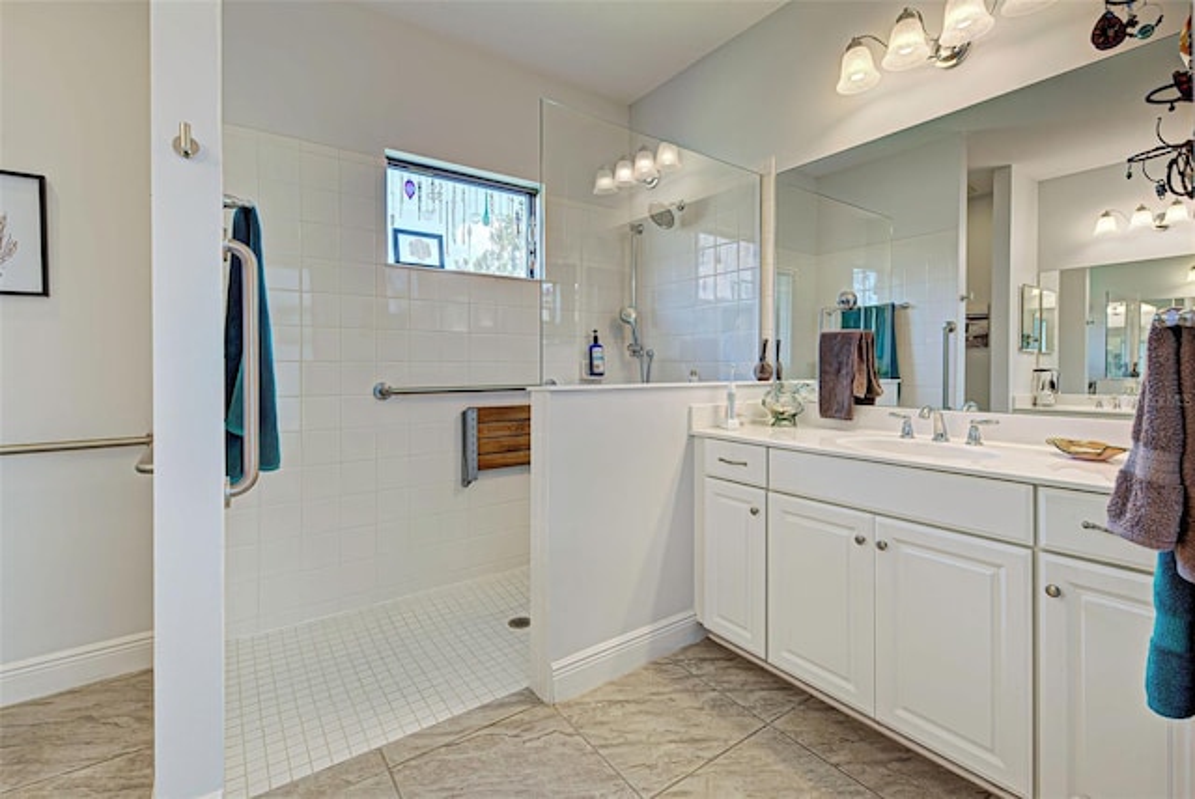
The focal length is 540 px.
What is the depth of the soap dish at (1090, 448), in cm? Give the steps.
Edge pixels: (1047, 443), (1126, 450)
True span ≈ 21.3 cm
Span in the image = √((1126 − 1047)² + (450 − 443)²) = 79 px
Depth = focal length × true span ÷ span in the image = 540 × 21.3 ÷ 79 = 145.6 cm
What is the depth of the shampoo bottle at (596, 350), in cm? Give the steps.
Edge pixels: (596, 329), (596, 378)
True span ≈ 19.3 cm
Span in the image = 378 − 329 = 49 px
Depth = focal length × true span ÷ span in the image = 540 × 19.3 ÷ 49 = 212.7 cm
